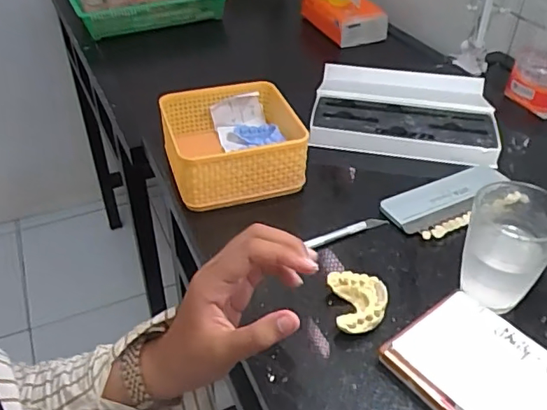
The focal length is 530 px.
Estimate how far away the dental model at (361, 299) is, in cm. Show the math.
Endpoints: (356, 272), (356, 334)
Real span ≈ 5.0 cm
Span in the image = 334 - 272 = 62 px
Distance from the camera = focal length * real span / span in the image = 530 * 5.0 / 62 = 42.7 cm
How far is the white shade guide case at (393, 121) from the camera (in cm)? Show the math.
Endpoints: (313, 106), (497, 124)
Real span ≈ 23.6 cm
Span in the image = sqrt((497 - 313)^2 + (124 - 106)^2) = 185 px
Distance from the camera = focal length * real span / span in the image = 530 * 23.6 / 185 = 67.6 cm
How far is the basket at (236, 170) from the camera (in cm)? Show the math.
Endpoints: (166, 155), (309, 133)
Real span ≈ 15.3 cm
Span in the image = sqrt((309 - 166)^2 + (155 - 133)^2) = 145 px
Distance from the camera = focal length * real span / span in the image = 530 * 15.3 / 145 = 55.9 cm
